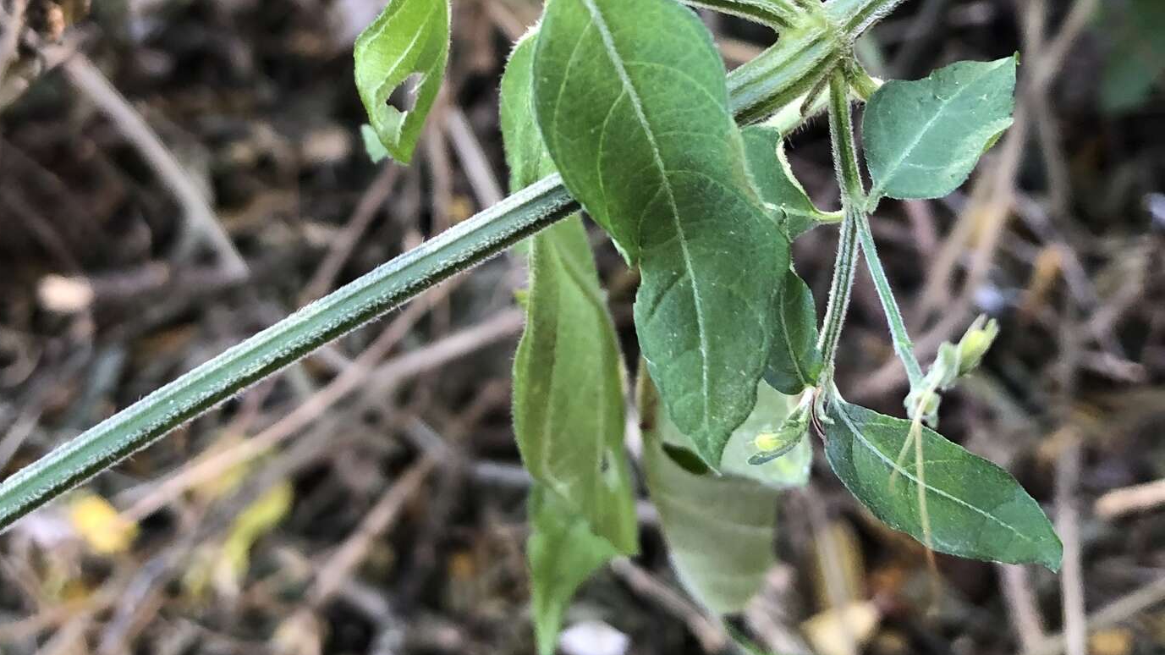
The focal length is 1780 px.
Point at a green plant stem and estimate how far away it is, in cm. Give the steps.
Position in the image: (862, 222)
Edges: (831, 79), (910, 384)
Apparent size = sqrt((910 - 831)**2 + (384 - 79)**2) = 315 px
True size ~ 3.5 cm
Depth = focal length * true size / apparent size = 1780 * 3.5 / 315 = 19.8 cm
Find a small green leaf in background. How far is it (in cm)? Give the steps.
Position in the image: (564, 344)
Edges: (523, 38), (601, 537)
Apparent size = sqrt((601 - 523)**2 + (537 - 38)**2) = 505 px
True size ~ 6.3 cm
Depth = focal length * true size / apparent size = 1780 * 6.3 / 505 = 22.2 cm
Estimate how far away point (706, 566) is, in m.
0.255
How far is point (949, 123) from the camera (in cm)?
19.4
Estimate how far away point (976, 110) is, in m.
0.193
